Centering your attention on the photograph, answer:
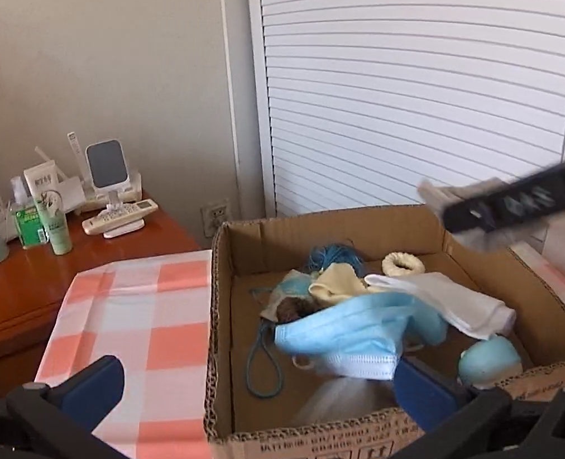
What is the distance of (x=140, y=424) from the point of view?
0.912 feet

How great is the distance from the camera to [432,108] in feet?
1.980

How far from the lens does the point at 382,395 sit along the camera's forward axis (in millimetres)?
242

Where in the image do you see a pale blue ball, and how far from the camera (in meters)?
(487, 357), 0.249 meters

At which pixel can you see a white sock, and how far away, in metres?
(449, 301), 0.308 metres

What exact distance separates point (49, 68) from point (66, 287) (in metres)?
0.509

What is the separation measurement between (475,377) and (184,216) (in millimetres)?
917

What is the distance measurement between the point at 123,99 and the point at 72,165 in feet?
0.619

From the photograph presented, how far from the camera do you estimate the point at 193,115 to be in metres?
0.982

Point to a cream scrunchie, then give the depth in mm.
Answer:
(402, 264), 416 mm

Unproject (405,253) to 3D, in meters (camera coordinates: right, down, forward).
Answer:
(0.135, 0.025, 0.445)

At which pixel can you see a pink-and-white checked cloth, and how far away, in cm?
(153, 311), 40.2 cm

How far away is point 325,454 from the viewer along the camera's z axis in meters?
0.197

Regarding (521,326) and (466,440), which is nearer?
(466,440)

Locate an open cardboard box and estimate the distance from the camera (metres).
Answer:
[560, 311], 0.255 metres

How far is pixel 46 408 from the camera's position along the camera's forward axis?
2.92 inches

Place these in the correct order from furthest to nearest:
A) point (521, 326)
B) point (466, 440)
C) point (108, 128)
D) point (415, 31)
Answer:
point (108, 128), point (415, 31), point (521, 326), point (466, 440)

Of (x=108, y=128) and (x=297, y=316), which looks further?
(x=108, y=128)

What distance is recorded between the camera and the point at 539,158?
0.471 meters

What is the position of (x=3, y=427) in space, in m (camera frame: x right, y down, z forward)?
(-0.063, 0.043, 0.070)

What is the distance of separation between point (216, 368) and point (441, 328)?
0.162m

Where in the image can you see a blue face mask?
[341,333]

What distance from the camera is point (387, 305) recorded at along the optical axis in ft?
0.794
